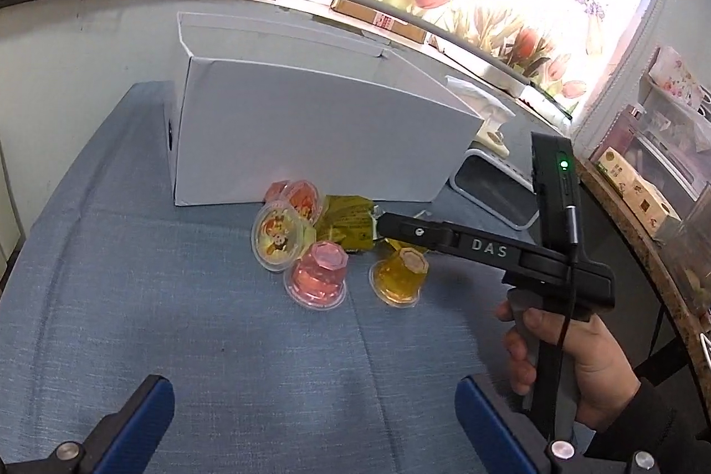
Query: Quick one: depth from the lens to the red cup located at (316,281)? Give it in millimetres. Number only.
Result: 225
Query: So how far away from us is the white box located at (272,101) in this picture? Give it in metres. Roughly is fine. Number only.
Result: 0.21
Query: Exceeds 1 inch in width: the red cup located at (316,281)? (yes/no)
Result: Yes.
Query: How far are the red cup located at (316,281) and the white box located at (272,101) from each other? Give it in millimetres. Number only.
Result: 126
